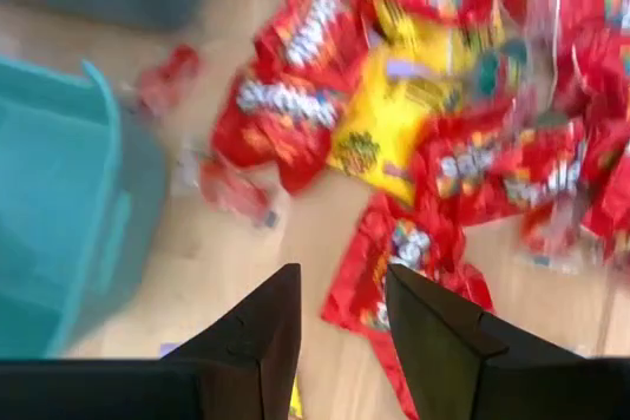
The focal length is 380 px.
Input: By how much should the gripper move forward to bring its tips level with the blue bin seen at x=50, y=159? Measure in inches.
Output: Around 5.1in to go.
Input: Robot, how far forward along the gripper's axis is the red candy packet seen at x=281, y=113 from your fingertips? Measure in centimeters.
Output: About 11.2cm along the axis.
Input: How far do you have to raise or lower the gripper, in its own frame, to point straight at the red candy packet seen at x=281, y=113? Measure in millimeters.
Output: It's 37mm up in the gripper's frame.
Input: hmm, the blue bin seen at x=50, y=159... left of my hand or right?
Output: Left for the blue bin seen at x=50, y=159.
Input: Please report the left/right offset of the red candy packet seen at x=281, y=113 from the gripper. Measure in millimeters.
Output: Probably 28mm left.
